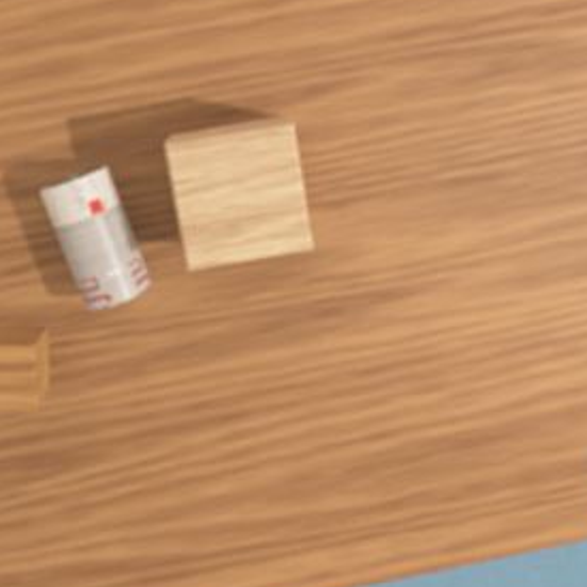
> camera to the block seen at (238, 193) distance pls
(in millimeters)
333 mm.
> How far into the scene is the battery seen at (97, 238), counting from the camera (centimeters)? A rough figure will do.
36 cm.
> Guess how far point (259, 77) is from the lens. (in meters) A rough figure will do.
0.37 m.
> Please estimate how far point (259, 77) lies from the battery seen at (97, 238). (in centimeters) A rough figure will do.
11 cm.
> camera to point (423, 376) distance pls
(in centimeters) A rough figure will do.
43 cm.
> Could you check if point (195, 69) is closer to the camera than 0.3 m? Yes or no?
No.
